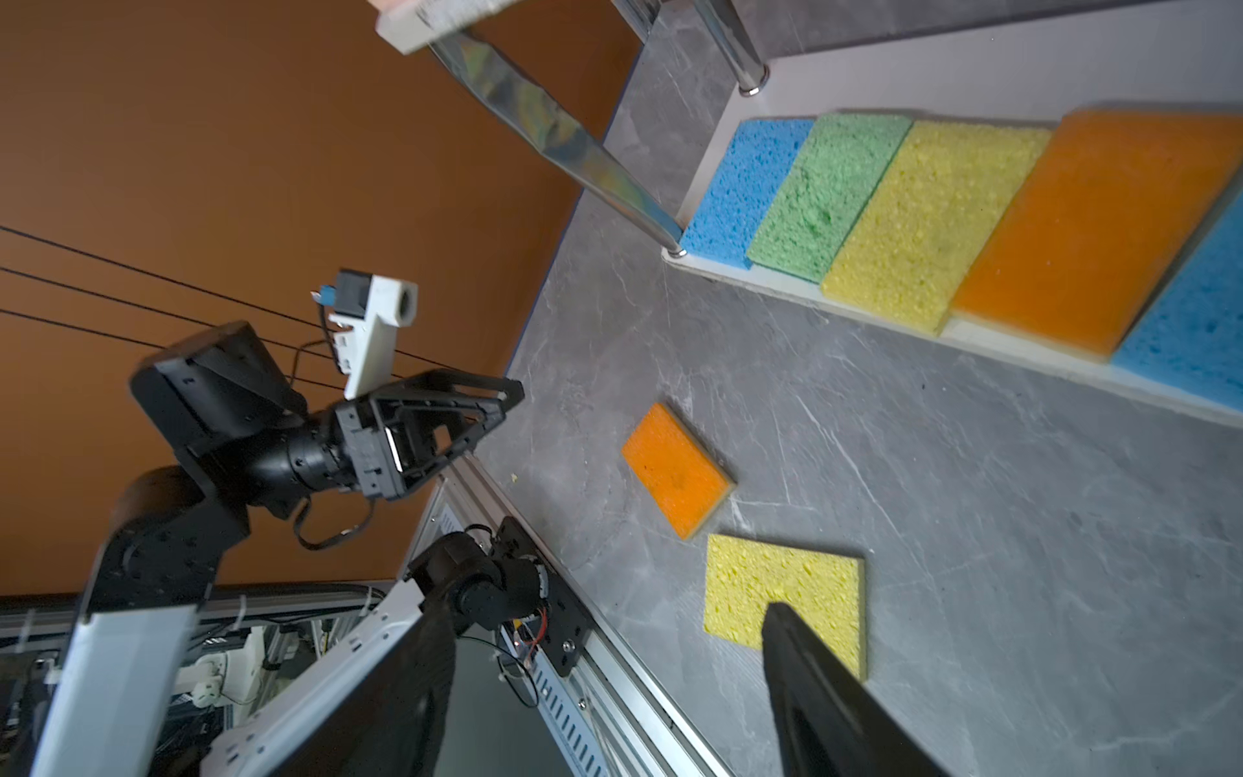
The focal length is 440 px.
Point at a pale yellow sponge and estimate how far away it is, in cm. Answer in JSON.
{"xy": [960, 168], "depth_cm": 27.3}
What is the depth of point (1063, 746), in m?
0.243
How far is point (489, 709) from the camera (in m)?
0.547
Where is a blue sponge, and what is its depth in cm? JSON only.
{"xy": [766, 144], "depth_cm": 37.6}
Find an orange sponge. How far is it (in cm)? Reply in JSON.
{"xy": [683, 478], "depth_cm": 41.9}
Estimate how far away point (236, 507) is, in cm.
29.9
